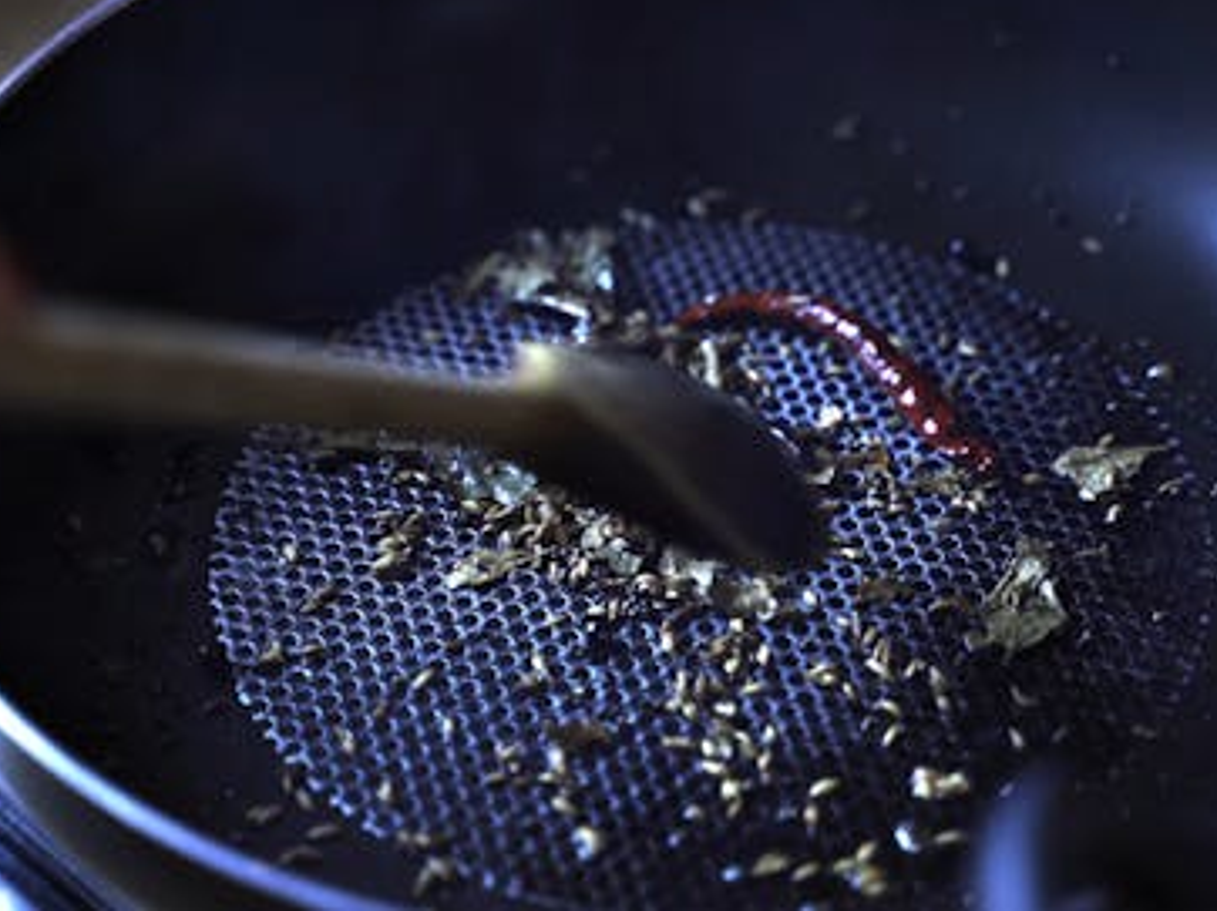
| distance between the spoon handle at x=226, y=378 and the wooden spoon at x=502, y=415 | 57 mm |
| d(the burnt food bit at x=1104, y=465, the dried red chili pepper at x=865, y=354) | 55 mm |
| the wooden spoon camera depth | 506 mm |
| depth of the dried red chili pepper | 617 mm |
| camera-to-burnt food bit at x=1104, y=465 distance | 595 mm |
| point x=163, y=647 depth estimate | 575 mm |
